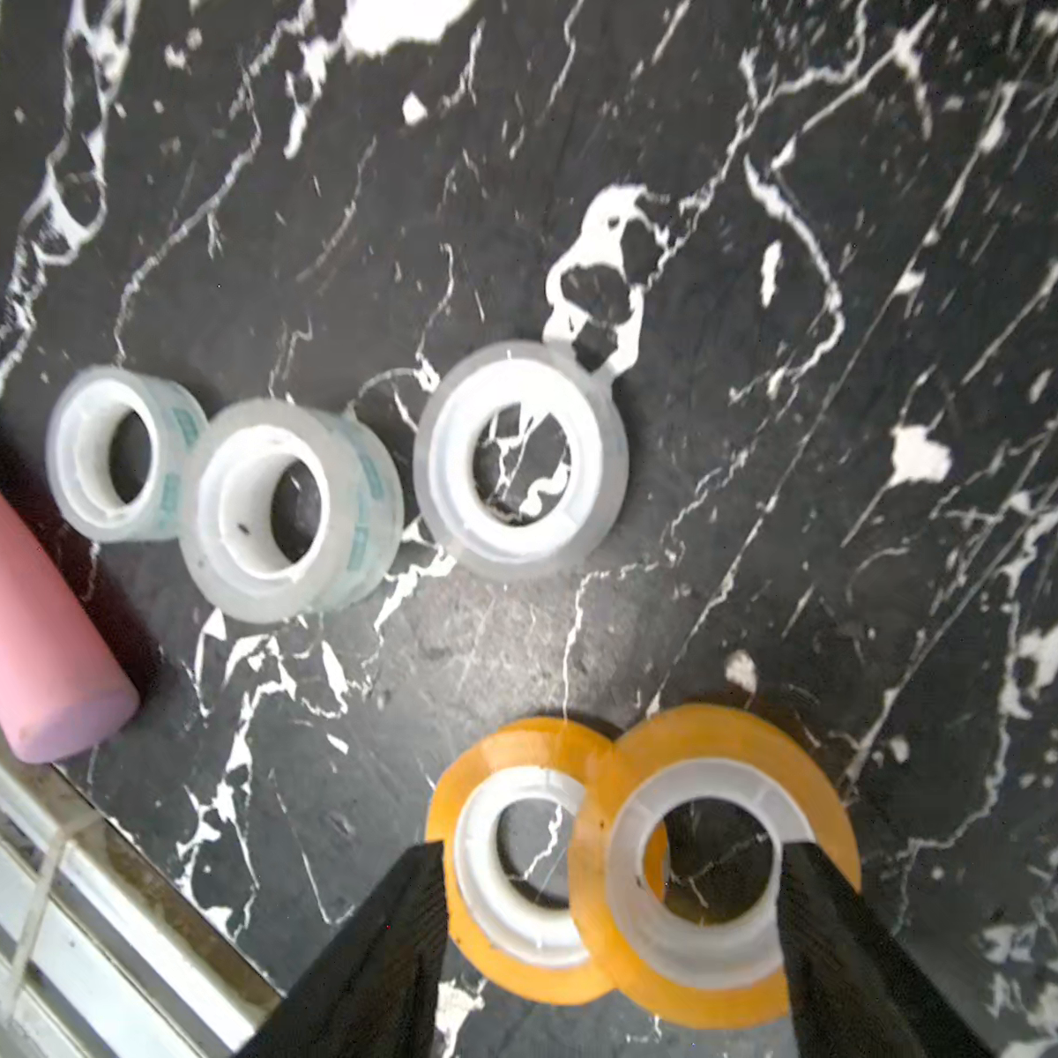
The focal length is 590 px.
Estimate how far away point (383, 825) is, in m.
0.143
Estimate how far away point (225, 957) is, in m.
0.161
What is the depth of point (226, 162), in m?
0.151
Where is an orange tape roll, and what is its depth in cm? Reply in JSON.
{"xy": [706, 975], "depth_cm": 11.1}
